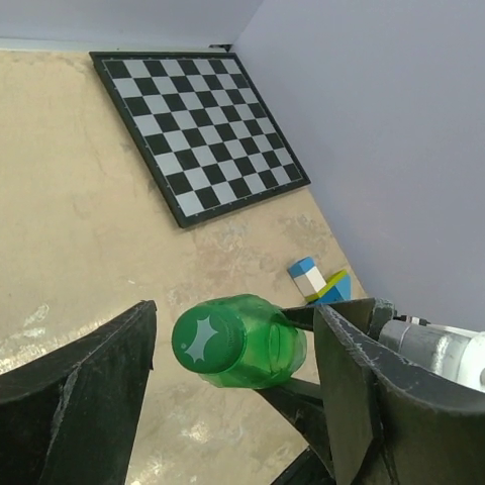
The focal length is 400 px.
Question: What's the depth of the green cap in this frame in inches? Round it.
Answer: 7 inches

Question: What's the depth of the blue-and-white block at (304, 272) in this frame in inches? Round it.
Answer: 26 inches

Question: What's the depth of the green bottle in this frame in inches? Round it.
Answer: 7 inches

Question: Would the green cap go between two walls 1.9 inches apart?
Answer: Yep

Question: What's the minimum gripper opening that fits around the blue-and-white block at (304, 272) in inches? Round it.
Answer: 2 inches

